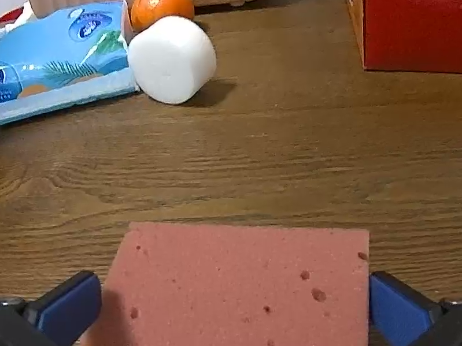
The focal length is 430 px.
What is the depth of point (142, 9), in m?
0.39
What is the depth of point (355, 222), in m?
0.21
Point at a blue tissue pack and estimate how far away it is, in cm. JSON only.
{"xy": [68, 58], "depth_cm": 30.5}
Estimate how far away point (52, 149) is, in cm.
29.3
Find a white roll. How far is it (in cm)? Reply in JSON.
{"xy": [171, 58], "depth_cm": 28.9}
